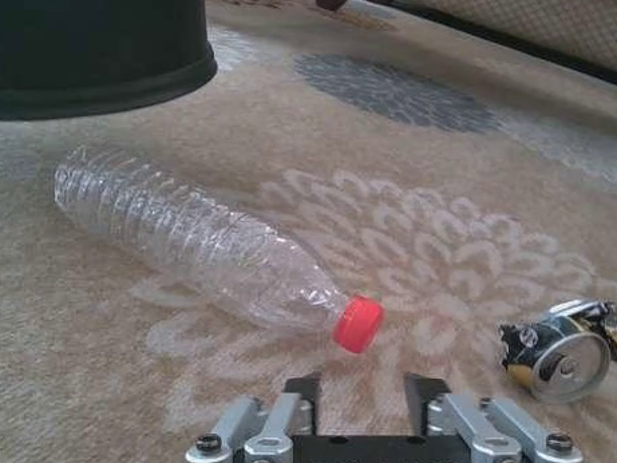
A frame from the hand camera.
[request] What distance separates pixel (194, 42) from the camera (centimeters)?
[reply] 37.6cm
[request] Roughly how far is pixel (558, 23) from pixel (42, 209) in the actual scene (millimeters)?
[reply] 1788mm
